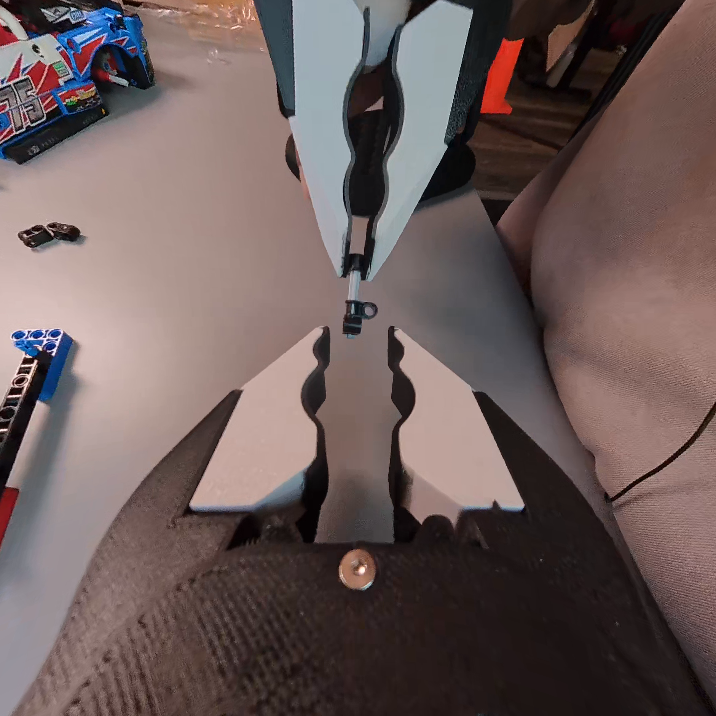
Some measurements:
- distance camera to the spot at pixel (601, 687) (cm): 3.9
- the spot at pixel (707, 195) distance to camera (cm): 13.4
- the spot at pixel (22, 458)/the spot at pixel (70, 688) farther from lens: spot at pixel (22, 458)
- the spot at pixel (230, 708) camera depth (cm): 3.7
